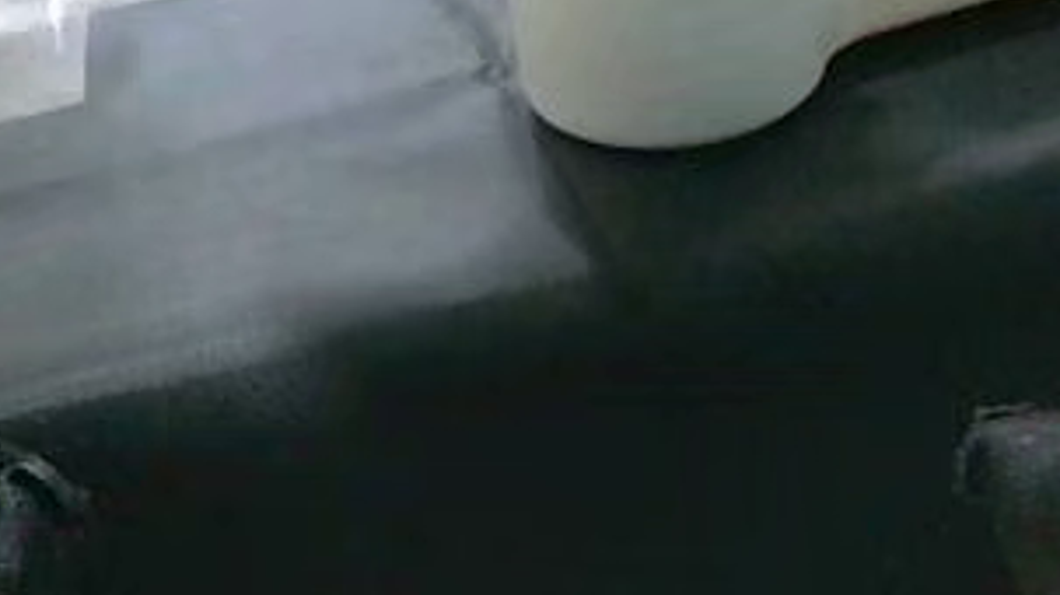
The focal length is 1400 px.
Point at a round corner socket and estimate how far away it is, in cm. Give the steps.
Position in the image: (648, 50)
Opposite edges: (512, 18), (840, 7)
Size in the image = √((840 − 512)² + (18 − 7)²) = 328 px
Real size ≈ 5.0 cm
Distance = focal length × real size / size in the image = 1400 × 5.0 / 328 = 21.3 cm
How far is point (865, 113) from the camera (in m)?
0.208
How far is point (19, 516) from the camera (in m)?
0.090
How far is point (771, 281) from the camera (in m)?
0.189
